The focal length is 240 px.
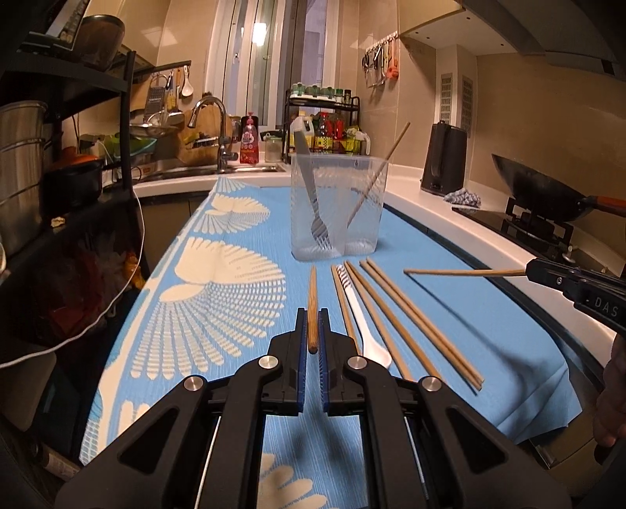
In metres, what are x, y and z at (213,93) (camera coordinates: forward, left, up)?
(1.110, 0.600, 0.964)

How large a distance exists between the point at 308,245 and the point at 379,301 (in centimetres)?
14.2

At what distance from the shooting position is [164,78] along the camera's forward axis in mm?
885

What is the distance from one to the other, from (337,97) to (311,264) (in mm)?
1170

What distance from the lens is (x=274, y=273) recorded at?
32.1cm

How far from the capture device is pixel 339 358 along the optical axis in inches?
3.24

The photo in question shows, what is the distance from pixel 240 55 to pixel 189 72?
330 mm

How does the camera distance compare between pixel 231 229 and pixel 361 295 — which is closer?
pixel 361 295

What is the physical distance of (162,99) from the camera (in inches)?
36.87

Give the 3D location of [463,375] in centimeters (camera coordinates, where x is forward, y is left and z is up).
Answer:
(16.9, -13.8, -11.1)

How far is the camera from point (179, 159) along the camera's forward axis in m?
1.106

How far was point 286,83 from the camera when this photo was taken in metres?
1.188

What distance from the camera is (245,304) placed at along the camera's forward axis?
0.850 ft

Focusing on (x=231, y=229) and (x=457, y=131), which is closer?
(x=231, y=229)

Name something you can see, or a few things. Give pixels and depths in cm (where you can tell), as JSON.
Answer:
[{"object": "metal fork", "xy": [313, 188], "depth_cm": 32.4}, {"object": "blue patterned cloth", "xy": [450, 298], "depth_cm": 28.7}, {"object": "clear plastic holder", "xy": [339, 208]}]

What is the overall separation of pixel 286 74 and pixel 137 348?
1.546 m

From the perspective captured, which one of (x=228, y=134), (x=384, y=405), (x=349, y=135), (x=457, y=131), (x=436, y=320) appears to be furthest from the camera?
(x=349, y=135)

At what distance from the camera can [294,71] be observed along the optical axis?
116.1 centimetres
